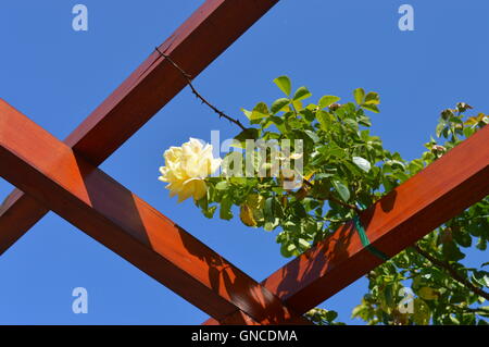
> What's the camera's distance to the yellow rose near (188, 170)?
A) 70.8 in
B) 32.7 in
A
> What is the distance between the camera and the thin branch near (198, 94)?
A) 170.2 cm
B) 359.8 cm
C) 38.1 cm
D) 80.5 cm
A
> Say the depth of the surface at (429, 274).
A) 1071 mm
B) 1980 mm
B
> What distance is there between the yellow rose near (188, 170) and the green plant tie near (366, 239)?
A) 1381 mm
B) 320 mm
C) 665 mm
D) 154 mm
B
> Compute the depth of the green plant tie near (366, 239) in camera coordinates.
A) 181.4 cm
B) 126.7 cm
A
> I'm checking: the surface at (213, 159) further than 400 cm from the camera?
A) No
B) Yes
A
